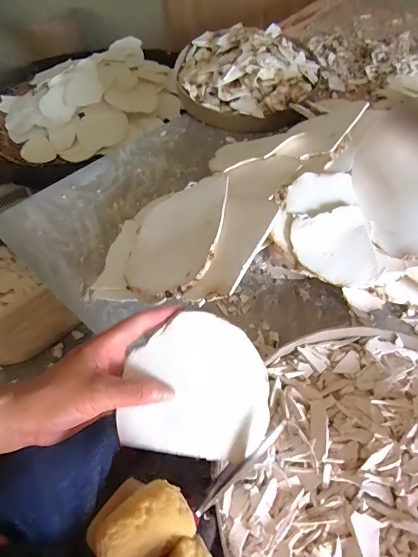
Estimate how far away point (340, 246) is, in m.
0.423
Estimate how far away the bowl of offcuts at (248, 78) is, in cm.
75.8
